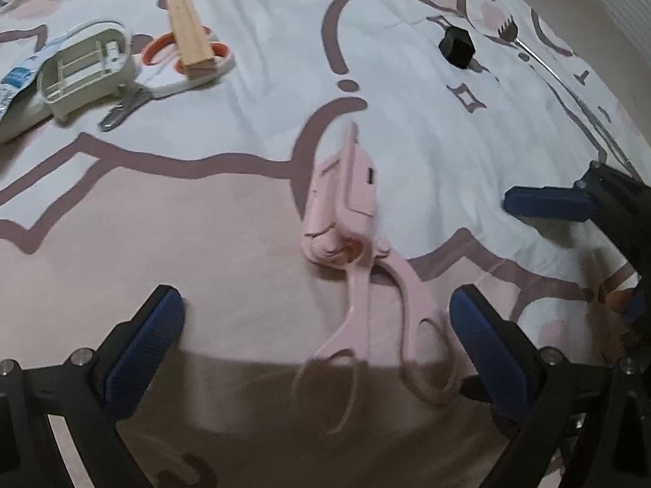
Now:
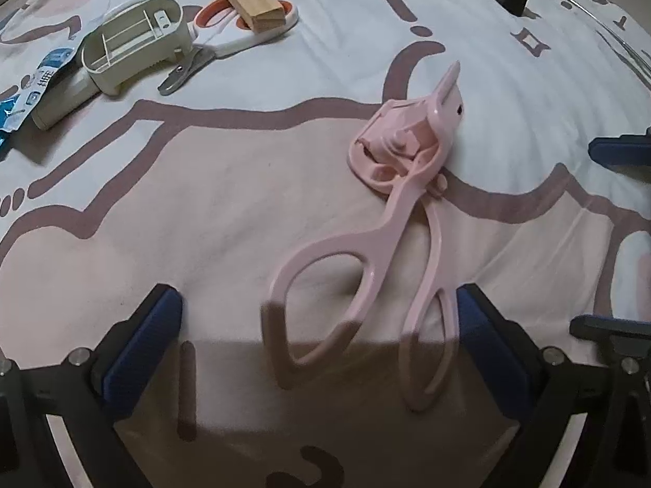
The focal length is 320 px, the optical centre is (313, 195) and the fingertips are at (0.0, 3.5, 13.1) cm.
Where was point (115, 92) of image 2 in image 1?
[65, 119]
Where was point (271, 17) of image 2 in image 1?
[202, 66]
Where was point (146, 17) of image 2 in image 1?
[99, 49]
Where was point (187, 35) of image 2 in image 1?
[132, 71]
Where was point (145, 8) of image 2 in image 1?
[99, 38]
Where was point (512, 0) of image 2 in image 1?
[458, 53]
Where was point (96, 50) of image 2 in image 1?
[53, 76]
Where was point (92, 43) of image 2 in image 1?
[49, 69]
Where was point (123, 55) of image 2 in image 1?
[74, 87]
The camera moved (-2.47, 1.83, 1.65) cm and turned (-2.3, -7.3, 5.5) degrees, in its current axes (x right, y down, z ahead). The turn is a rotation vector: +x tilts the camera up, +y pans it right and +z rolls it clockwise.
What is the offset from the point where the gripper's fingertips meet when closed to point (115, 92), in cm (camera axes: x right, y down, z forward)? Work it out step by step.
Match in image 1: (65, 119)
Lens distortion: too large to triangulate
Depth by eye ≈ 14.1 cm
Right of the camera ≈ -10.7 cm
Down from the camera ≈ -5.6 cm
From the fingertips = (right, down, depth) - fingertips = (-10.7, -5.6, 14.1) - (0.0, 3.5, 13.1) = (-10.7, -9.1, 1.0) cm
Between the fingers? no
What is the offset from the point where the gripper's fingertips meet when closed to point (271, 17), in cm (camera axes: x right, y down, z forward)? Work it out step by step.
Match in image 1: (202, 66)
Lens distortion: too large to triangulate
Depth by eye ≈ 14.5 cm
Right of the camera ≈ -2.2 cm
Down from the camera ≈ -9.2 cm
From the fingertips = (right, down, depth) - fingertips = (-2.2, -9.2, 14.5) - (0.0, 3.5, 13.1) = (-2.2, -12.7, 1.4) cm
Between the fingers? no
